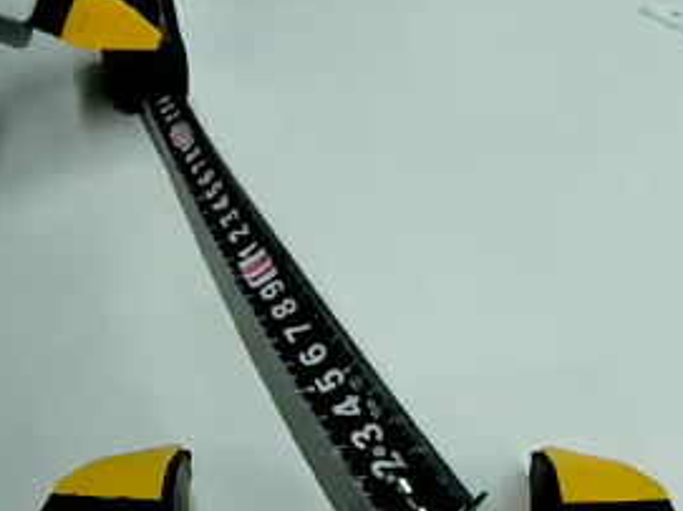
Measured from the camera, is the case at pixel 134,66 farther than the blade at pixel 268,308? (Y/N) Y
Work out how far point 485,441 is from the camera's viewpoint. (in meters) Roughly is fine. around 0.15 meters
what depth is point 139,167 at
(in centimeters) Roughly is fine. around 25 centimeters
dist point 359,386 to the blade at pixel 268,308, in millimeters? around 44 millimeters
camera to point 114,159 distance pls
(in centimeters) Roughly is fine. around 26 centimeters
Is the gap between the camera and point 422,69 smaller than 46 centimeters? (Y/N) Y
